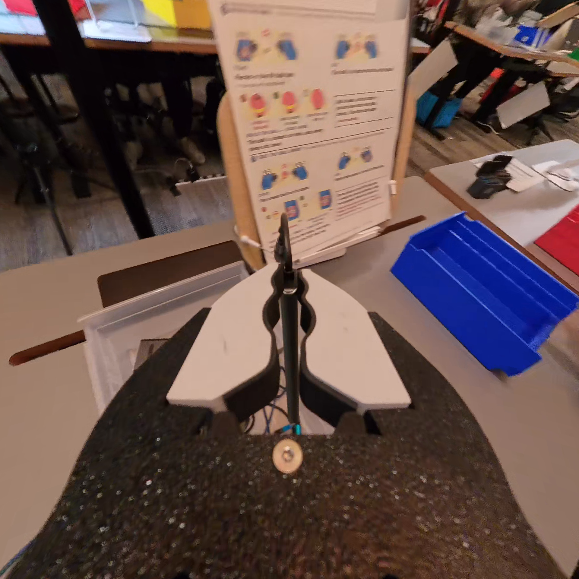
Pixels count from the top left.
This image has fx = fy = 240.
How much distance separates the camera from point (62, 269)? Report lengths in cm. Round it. 42 cm or so.
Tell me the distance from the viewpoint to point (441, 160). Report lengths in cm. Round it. Depth: 252 cm.
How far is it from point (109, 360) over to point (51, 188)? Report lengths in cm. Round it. Around 175 cm, point to point.
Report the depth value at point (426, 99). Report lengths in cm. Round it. 291 cm, roughly.
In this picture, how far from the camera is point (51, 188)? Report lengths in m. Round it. Looks like 1.42 m.
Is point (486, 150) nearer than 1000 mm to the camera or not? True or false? False
